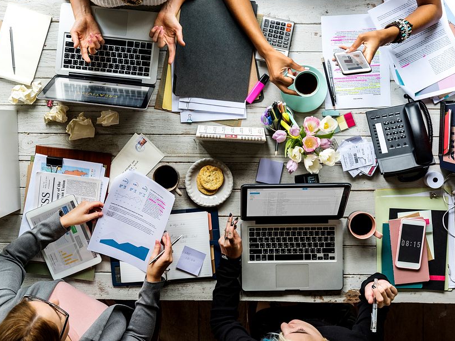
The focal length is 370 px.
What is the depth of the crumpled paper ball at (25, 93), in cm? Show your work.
Edge pixels: (9, 96), (41, 90)
Real size ≈ 12.3 cm
Apparent size = √((41 − 9)² + (96 − 90)²) = 33 px
Distance = focal length × real size / apparent size = 370 × 12.3 / 33 = 137.9 cm
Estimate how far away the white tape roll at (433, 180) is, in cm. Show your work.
Edge pixels: (424, 179), (444, 179)
Real size ≈ 7.7 cm
Apparent size = 444 − 424 = 20 px
Distance = focal length × real size / apparent size = 370 × 7.7 / 20 = 142.4 cm
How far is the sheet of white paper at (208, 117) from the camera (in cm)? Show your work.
Edge pixels: (180, 117), (245, 114)
Real size ≈ 25.5 cm
Apparent size = √((245 − 180)² + (117 − 114)²) = 65 px
Distance = focal length × real size / apparent size = 370 × 25.5 / 65 = 145.2 cm
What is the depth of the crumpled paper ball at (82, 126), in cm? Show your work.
Edge pixels: (65, 128), (94, 128)
Real size ≈ 11.1 cm
Apparent size = 94 − 65 = 29 px
Distance = focal length × real size / apparent size = 370 × 11.1 / 29 = 141.6 cm
